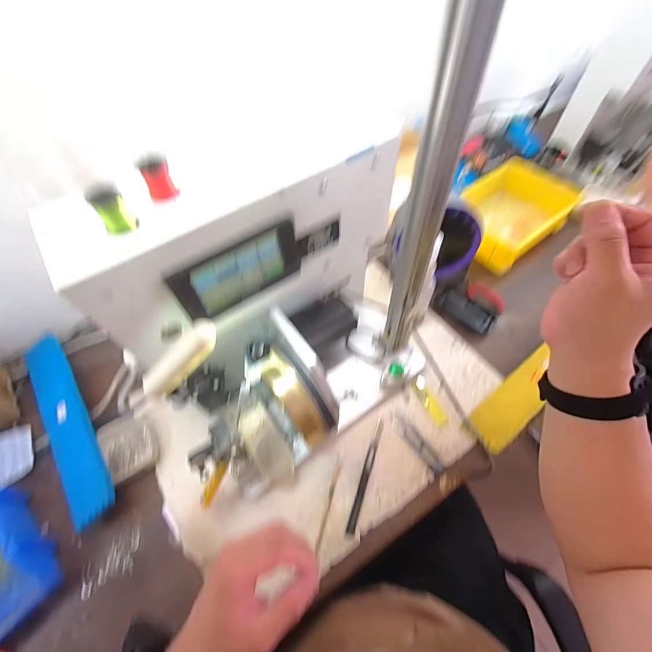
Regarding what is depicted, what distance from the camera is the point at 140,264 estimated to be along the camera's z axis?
0.920 ft

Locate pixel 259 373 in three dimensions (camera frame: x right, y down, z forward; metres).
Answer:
(-0.078, 0.056, 0.394)

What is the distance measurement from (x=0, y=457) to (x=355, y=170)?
0.673 m

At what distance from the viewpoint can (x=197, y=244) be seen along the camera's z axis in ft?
0.983

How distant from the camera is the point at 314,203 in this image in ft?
1.147

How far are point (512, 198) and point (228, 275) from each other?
2.353 ft

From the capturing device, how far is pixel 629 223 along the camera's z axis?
0.824 feet

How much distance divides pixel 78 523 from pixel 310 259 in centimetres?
45.8

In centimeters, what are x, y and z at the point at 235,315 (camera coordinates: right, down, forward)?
(-10.8, -1.2, 39.7)

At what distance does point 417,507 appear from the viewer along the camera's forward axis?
0.469 m

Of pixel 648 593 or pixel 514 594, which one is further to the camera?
pixel 514 594

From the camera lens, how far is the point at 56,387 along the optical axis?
0.550 meters

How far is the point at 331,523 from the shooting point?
45.8 centimetres

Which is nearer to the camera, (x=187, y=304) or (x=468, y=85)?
(x=468, y=85)

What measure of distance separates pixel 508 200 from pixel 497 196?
31mm

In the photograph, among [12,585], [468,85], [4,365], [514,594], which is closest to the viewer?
[468,85]

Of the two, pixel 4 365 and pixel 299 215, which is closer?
pixel 299 215

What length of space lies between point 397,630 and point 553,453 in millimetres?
290

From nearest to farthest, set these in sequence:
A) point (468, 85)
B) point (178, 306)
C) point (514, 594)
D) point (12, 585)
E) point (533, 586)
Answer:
point (468, 85) → point (178, 306) → point (12, 585) → point (533, 586) → point (514, 594)

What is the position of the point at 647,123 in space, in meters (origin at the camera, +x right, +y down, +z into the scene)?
(0.722, -0.456, 0.750)

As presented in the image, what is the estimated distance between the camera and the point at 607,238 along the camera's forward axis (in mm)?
243

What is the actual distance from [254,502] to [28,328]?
545mm

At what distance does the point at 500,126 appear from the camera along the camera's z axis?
2.949 feet
